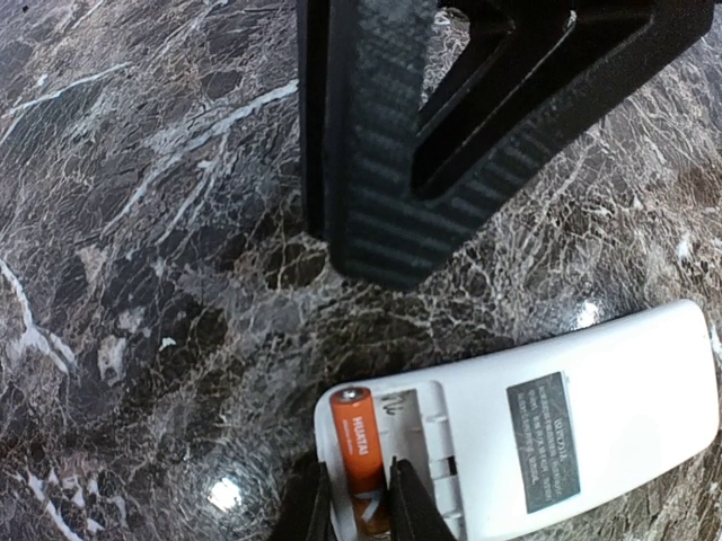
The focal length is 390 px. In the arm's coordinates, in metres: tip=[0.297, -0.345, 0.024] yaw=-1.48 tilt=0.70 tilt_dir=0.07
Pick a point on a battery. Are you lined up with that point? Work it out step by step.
Battery: pixel (352, 405)
Where the gripper would land if it went straight down: (359, 467)
Gap right in the picture ~ -0.001 m
Gap up in the picture ~ 0.021 m
Picture right, in the arm's axes = (cos(yaw), sin(yaw)) = (cos(-1.48), sin(-1.48)) = (0.091, -0.996)
Picture up, in the arm's axes = (-sin(yaw), cos(yaw)) = (0.996, 0.091)
Move = gap right * picture right + gap up * picture up = -0.001 * (0.091, -0.996) + 0.021 * (0.996, 0.091) = (0.021, 0.003) m
Goal = tip + move = (0.297, -0.345) + (0.021, 0.003) = (0.318, -0.342) m
Distance to move = sqrt(0.021**2 + 0.003**2) = 0.021 m
Lined up (within 0.02 m)? 0.021 >= 0.02, so no
